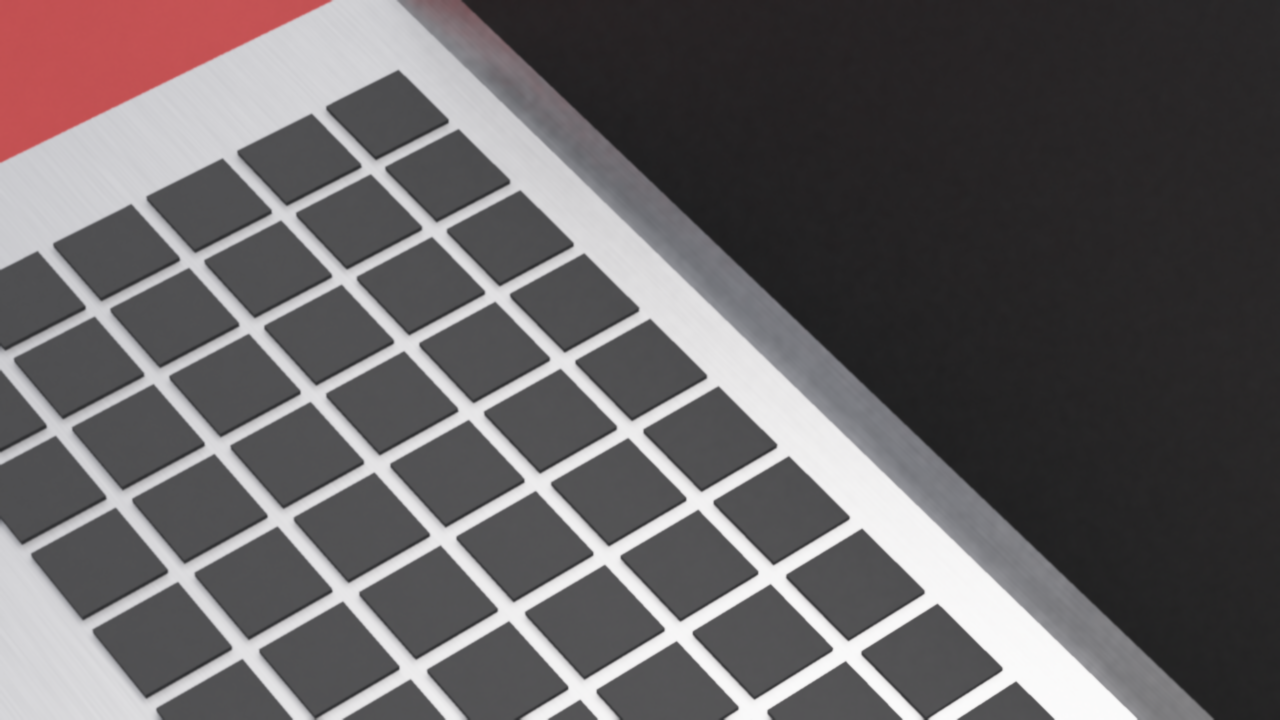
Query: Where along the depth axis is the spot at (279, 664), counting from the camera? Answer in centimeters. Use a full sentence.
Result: The distance from the camera to the spot at (279, 664) is 54.3 centimeters.
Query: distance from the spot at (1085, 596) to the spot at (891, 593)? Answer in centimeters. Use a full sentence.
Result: The distance separating the spot at (1085, 596) and the spot at (891, 593) is roughly 3.1 centimeters.
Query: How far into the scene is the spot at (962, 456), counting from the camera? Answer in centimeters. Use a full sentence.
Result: The camera sees the spot at (962, 456) at a depth of 56.0 centimeters.
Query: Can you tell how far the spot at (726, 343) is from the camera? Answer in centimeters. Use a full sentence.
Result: The camera depth at the spot at (726, 343) is 59.0 centimeters.
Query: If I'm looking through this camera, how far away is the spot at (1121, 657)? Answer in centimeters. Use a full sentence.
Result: The picture puts the spot at (1121, 657) at a depth of 54.1 centimeters.
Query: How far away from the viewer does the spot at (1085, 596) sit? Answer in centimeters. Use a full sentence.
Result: In camera coordinates, the spot at (1085, 596) has a depth of 54.4 centimeters.
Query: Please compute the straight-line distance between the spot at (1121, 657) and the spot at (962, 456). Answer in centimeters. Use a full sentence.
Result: The distance of the spot at (1121, 657) from the spot at (962, 456) is about 4.3 centimeters.
